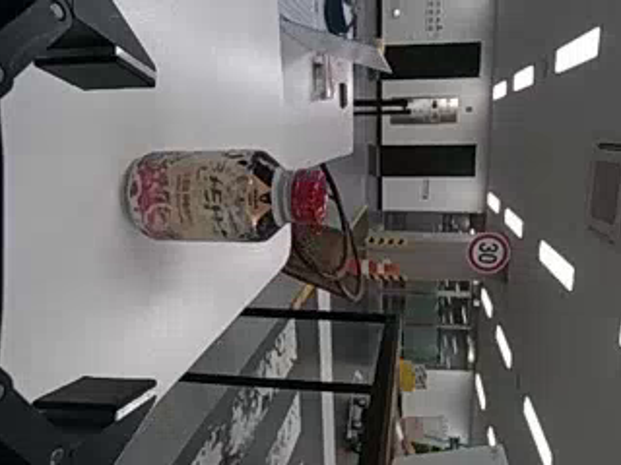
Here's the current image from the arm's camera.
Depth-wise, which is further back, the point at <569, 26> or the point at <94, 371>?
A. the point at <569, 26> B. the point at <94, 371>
A.
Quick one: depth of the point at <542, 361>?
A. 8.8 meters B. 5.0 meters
B.
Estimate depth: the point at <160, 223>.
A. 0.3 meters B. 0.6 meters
A.
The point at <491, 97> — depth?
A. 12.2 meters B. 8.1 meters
B.
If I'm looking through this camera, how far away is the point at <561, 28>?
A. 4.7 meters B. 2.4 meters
A.
